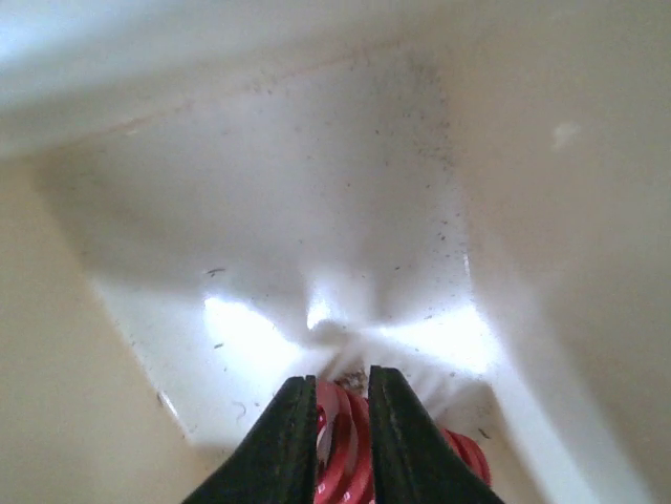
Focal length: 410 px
lens-to-red spring near <343, 462> distance: 3.8 inches
camera depth of the point at <301, 81>: 3.3 inches
range to the point at <203, 195>: 3.6 inches
depth of the point at <132, 105>: 3.2 inches
camera-to-point at <331, 466> distance: 3.9 inches
distance from the red spring near <343, 462> to the point at <486, 36>: 4.0 inches
